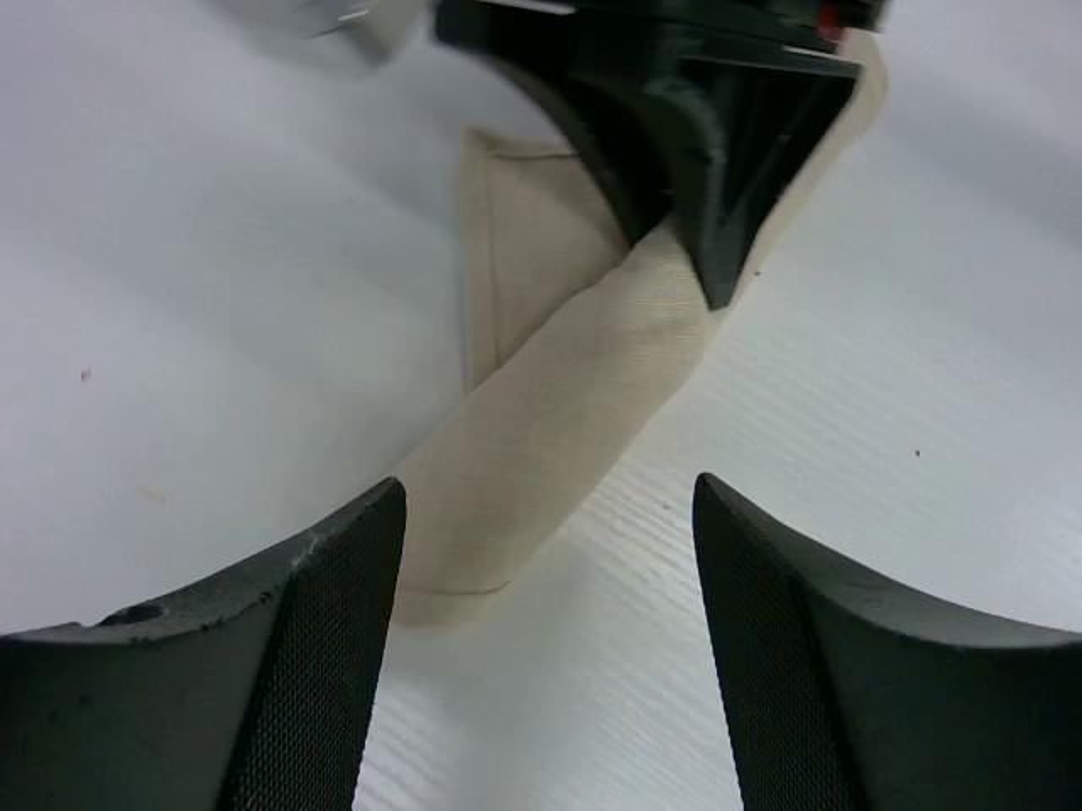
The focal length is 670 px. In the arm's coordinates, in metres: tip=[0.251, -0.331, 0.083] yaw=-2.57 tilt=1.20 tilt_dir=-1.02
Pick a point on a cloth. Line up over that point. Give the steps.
Cloth: pixel (587, 330)
Spot straight below the gripper: (537, 525)
Gap right in the image: about 0.016 m
Gap up in the image: about 0.058 m
Image right, in the arm's axes = (cos(yaw), sin(yaw)) = (cos(-2.57), sin(-2.57)) = (-0.841, -0.541)
Image up, in the arm's axes = (-sin(yaw), cos(yaw)) = (0.541, -0.841)
Move = gap right * image right + gap up * image up = 0.016 * (-0.841, -0.541) + 0.058 * (0.541, -0.841) = (0.018, -0.057) m
New position = tip + move = (0.251, -0.331) + (0.018, -0.057) = (0.269, -0.388) m
Length of the move = sqrt(0.018^2 + (-0.057)^2) = 0.060 m
Lined up already (within 0.02 m)? 0.060 >= 0.02, so no
